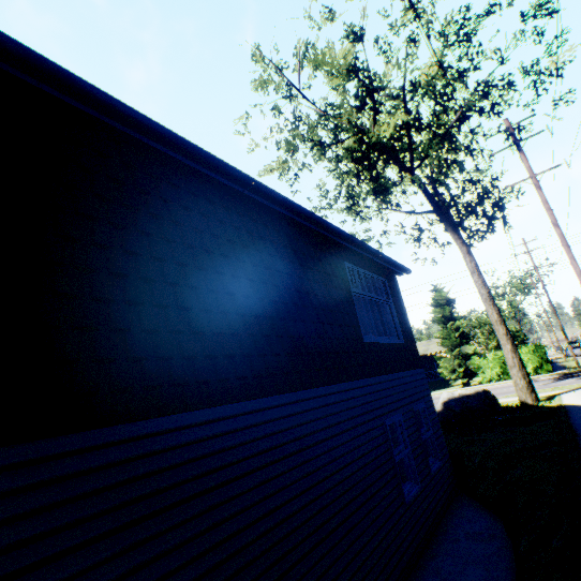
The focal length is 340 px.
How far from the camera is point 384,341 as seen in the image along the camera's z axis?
355 inches

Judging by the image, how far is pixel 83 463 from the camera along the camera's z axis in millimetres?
2888

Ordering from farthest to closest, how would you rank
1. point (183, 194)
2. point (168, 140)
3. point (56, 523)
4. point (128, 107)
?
1. point (183, 194)
2. point (168, 140)
3. point (128, 107)
4. point (56, 523)

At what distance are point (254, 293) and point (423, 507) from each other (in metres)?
6.43

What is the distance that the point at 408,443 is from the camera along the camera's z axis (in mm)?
8094

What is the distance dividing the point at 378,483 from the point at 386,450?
80 centimetres

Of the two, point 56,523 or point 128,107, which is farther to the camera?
point 128,107

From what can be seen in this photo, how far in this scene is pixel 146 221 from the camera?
414 centimetres

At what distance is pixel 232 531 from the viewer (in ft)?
12.4

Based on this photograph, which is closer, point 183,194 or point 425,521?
point 183,194

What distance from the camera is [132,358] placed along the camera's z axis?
3483 millimetres

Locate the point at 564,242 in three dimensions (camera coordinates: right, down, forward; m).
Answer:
(10.53, -1.84, 12.81)

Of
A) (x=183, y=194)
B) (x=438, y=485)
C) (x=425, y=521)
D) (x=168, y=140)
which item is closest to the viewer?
(x=168, y=140)

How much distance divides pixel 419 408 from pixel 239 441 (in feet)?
24.1

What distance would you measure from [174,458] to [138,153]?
360 cm

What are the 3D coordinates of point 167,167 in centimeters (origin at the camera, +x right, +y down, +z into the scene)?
(-168, -169, 470)

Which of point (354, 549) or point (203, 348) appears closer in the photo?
point (203, 348)

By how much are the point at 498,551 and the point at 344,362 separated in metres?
4.47

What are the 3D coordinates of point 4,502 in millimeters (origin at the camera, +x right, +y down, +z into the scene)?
(-1953, 1445, 2462)

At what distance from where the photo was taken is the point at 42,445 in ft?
8.91

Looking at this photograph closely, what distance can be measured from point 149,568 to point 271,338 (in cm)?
296

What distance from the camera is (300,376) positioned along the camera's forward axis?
5616mm

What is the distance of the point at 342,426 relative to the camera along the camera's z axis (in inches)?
242
